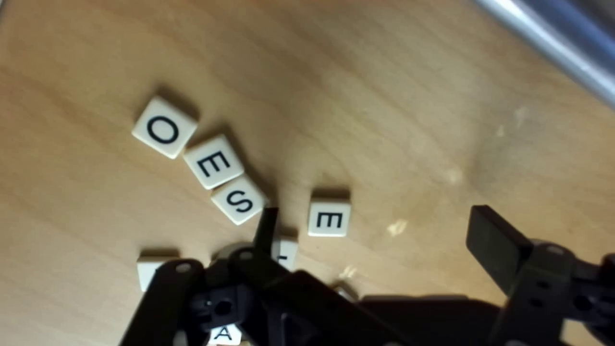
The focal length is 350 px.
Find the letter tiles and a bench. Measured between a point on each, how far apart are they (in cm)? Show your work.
Letter tiles: at (329, 218), depth ≈ 16.0 cm
Bench: at (408, 105), depth ≈ 14.2 cm
Difference across the image ≈ 5.7 cm
Depth difference = 16.0 − 14.2 = 1.8 cm
Total distance = √(difference across the image² + depth difference²) = √(5.7² + 1.8²) = 6.0 cm
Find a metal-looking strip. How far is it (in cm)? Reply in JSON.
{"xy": [552, 41], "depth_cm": 11.9}
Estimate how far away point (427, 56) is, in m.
0.135
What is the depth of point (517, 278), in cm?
9.5
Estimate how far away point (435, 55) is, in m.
0.135
